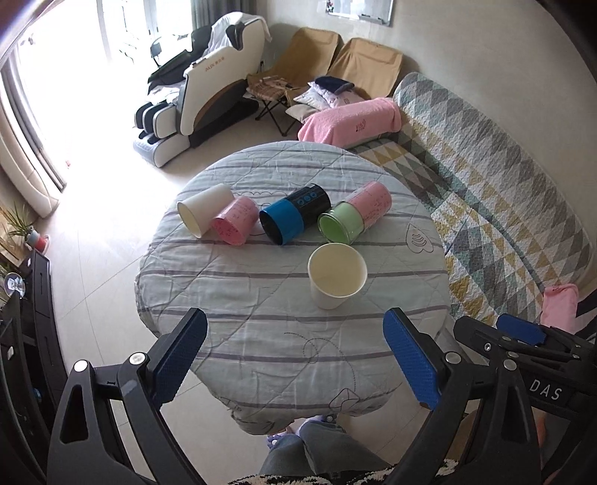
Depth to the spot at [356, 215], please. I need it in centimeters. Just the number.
35.3
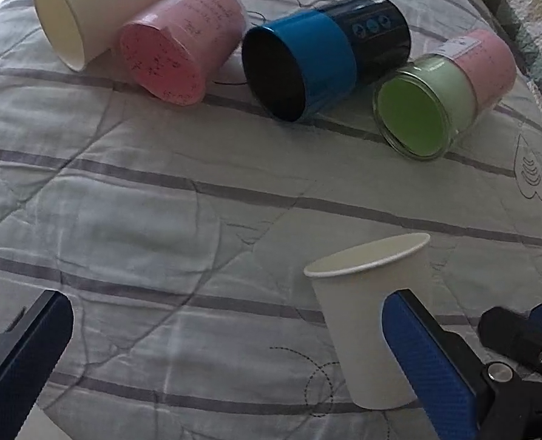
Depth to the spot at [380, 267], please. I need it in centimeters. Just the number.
17.4
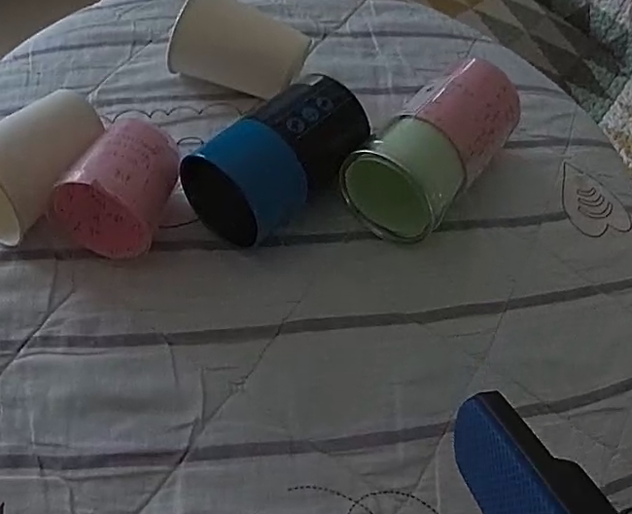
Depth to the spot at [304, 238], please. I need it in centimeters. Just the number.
37.4
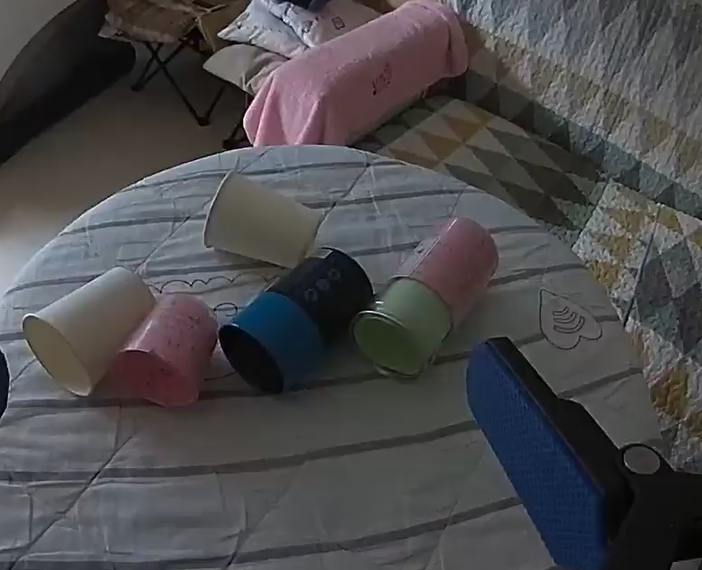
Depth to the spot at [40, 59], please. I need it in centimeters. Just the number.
153.1
